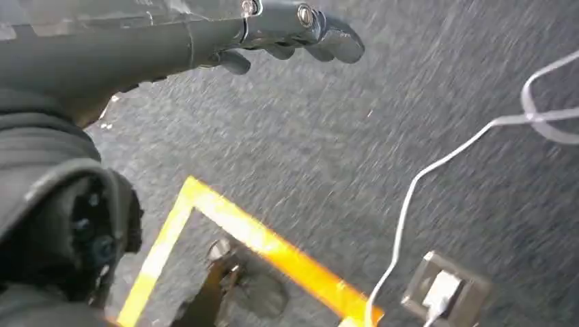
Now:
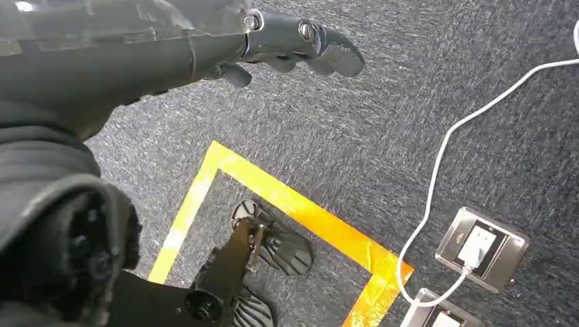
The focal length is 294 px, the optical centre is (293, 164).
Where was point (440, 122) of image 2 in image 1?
[407, 168]
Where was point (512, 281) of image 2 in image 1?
[475, 325]
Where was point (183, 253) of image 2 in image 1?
[157, 290]
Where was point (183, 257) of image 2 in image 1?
[157, 294]
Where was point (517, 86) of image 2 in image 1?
[476, 138]
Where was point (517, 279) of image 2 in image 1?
[479, 324]
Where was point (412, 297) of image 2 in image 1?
out of view
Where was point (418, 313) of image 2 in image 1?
out of view
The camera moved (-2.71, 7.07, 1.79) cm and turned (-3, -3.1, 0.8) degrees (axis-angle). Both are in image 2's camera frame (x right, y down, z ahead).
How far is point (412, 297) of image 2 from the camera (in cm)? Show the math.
Match in image 1: out of view, so can't triangulate
Depth ≈ 71.0 cm
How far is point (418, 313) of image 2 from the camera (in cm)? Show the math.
Match in image 1: out of view, so can't triangulate
Depth ≈ 69.5 cm
